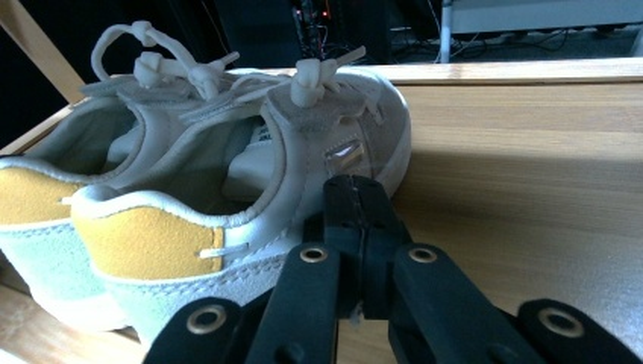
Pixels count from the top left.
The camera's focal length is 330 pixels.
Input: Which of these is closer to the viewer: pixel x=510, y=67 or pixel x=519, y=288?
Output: Pixel x=519, y=288.
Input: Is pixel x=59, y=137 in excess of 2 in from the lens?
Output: Yep.
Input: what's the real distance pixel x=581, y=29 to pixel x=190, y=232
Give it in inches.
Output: Approx. 95.5 in.
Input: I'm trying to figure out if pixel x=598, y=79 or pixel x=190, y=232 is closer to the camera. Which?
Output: Pixel x=190, y=232.
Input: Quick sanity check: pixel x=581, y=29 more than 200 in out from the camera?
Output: Nope.
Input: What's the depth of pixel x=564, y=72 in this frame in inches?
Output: Approx. 7.3 in.
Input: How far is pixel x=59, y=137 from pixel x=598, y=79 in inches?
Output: Approx. 10.3 in.
